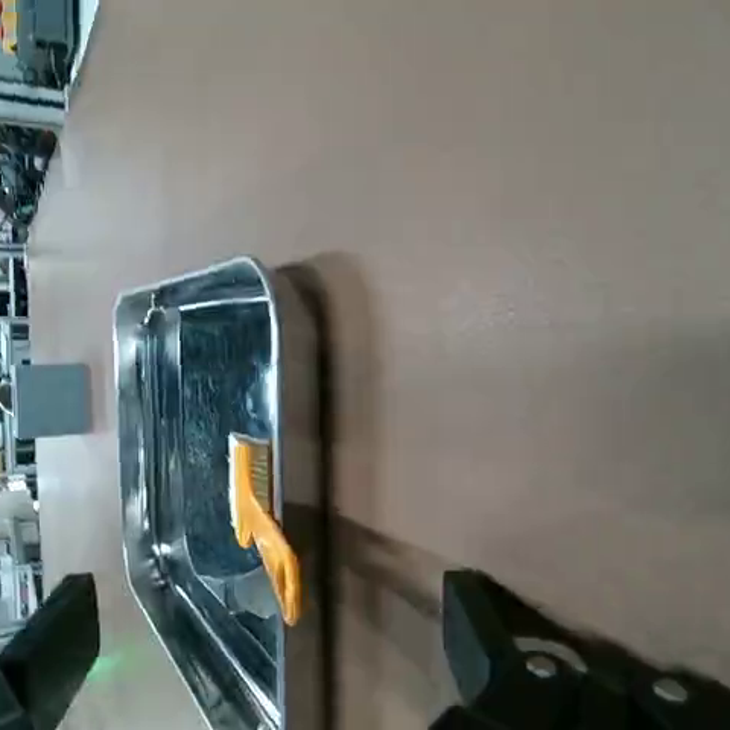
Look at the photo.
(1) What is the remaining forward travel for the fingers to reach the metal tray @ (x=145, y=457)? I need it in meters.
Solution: Looks like 0.261 meters.
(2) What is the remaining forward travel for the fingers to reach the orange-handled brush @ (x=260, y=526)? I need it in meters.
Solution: Looks like 0.032 meters.
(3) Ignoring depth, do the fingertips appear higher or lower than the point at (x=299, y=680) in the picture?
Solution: The fingertips are higher in the picture.
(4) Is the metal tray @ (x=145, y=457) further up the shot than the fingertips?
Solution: Yes.
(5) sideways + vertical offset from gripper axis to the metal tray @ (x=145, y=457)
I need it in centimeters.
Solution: It's 10.8 centimeters left and 4.0 centimeters down.
